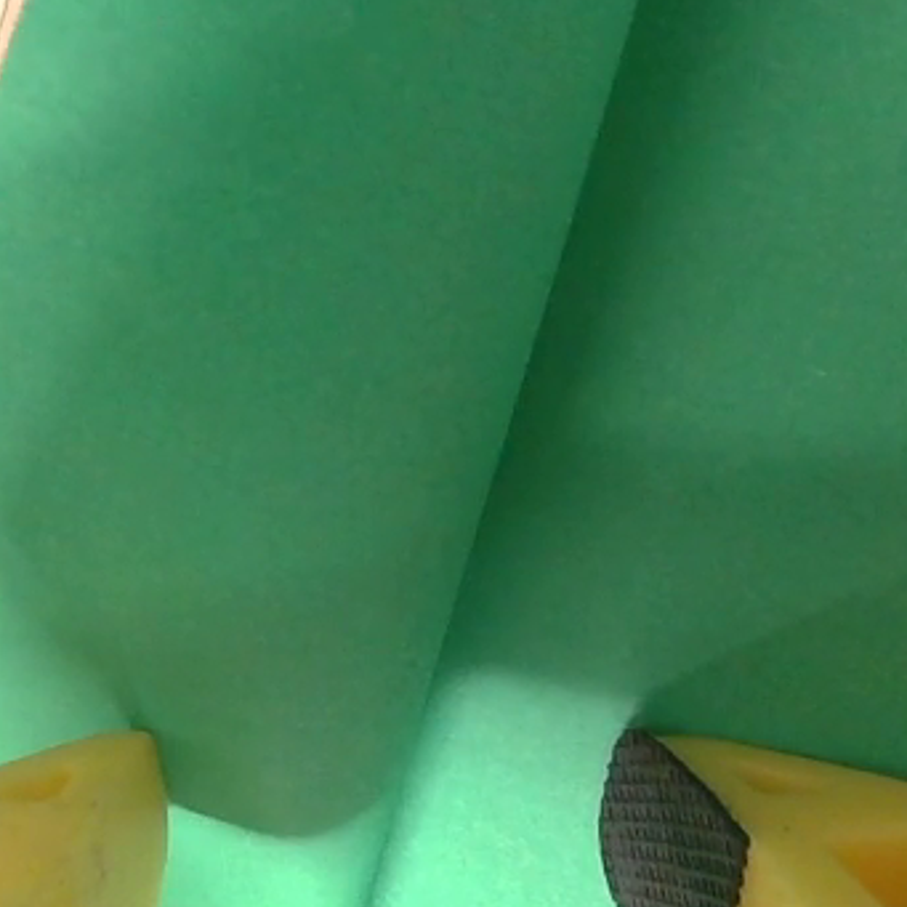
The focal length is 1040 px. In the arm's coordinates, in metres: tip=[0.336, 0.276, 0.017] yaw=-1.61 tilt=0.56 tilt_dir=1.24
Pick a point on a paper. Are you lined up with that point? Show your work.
Paper: at (312, 272)
Where the gripper would land: (412, 772)
Gap right in the image: about -0.004 m
Gap up in the image: about 0.047 m
Image right, in the arm's axes = (cos(yaw), sin(yaw)) = (cos(-1.61), sin(-1.61)) = (-0.039, -0.999)
Image up, in the arm's axes = (-sin(yaw), cos(yaw)) = (0.999, -0.039)
Move = gap right * image right + gap up * image up = -0.004 * (-0.039, -0.999) + 0.047 * (0.999, -0.039) = (0.047, 0.002) m
Target = tip + move = (0.336, 0.276) + (0.047, 0.002) = (0.383, 0.278) m
Length of the move = sqrt(0.047^2 + 0.002^2) = 0.047 m
Lined up (within 0.02 m)? 0.047 >= 0.02, so no
